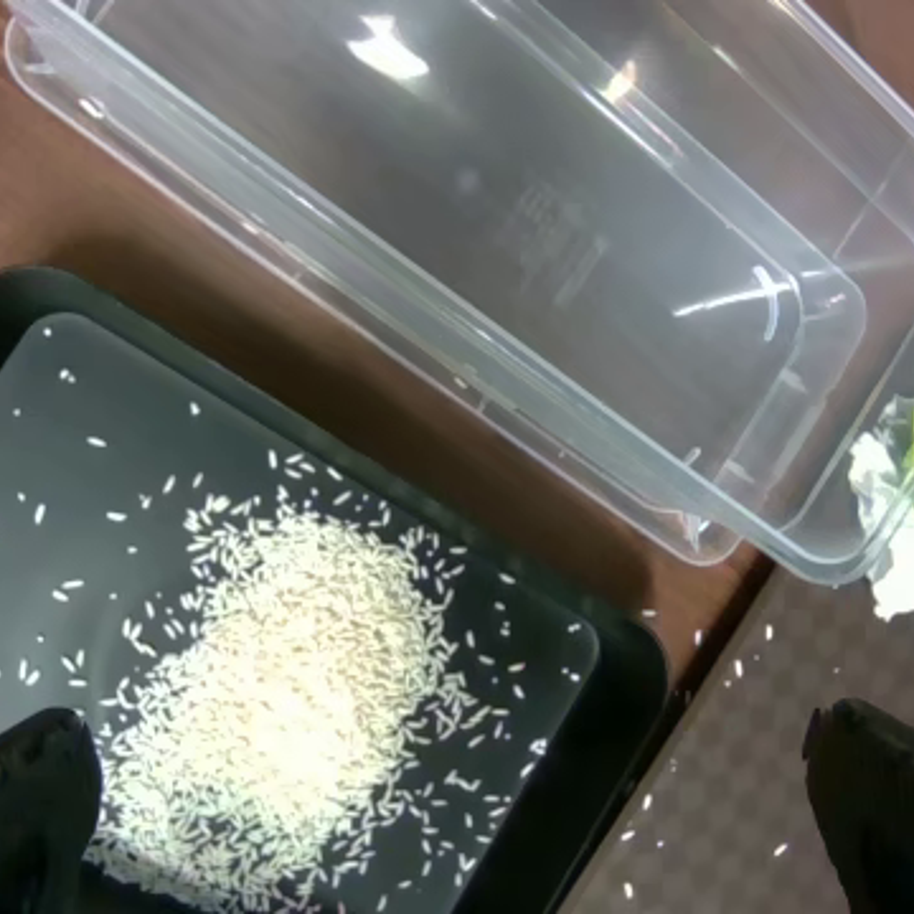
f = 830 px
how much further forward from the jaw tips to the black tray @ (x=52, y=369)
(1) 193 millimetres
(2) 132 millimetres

(1)

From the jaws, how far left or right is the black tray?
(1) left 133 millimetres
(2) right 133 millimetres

(1)

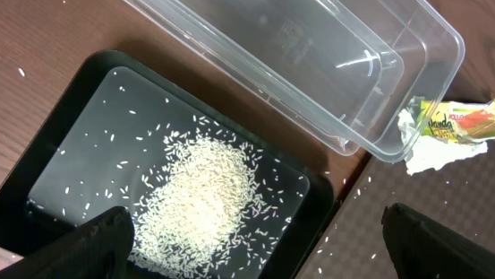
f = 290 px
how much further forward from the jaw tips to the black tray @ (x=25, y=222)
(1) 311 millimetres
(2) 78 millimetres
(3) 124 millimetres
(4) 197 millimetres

(3)

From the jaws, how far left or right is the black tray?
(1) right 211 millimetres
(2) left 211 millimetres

(2)

